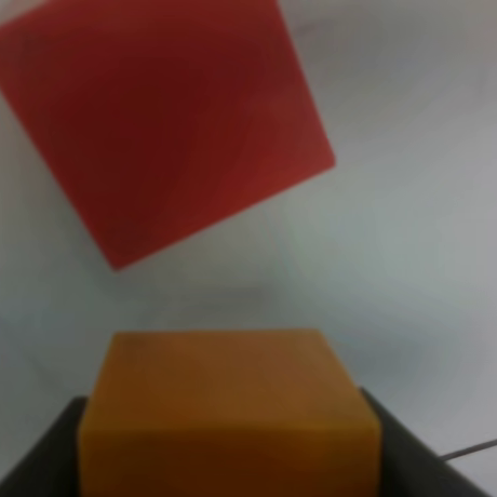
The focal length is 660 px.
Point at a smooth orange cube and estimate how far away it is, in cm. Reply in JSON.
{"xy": [206, 424], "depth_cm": 9.5}
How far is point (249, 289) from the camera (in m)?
0.156
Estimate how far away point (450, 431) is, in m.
0.109
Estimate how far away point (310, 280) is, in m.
0.157
